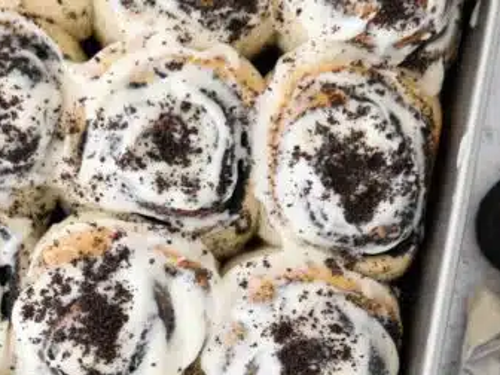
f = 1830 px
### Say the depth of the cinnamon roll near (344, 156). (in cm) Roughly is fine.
58 cm

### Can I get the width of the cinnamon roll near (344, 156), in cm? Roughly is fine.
8 cm

